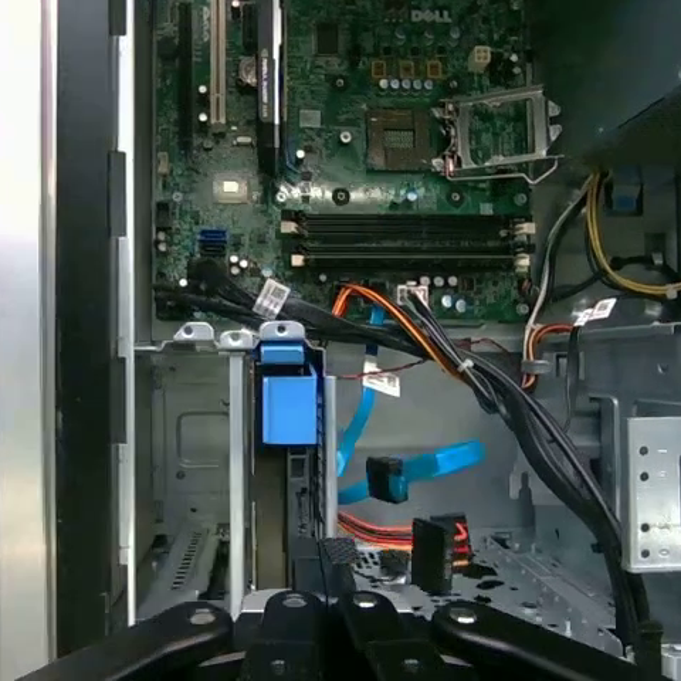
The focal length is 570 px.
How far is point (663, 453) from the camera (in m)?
0.224
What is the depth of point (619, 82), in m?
0.300
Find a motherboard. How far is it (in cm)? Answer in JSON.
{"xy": [402, 170], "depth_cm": 36.7}
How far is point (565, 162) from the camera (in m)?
0.349
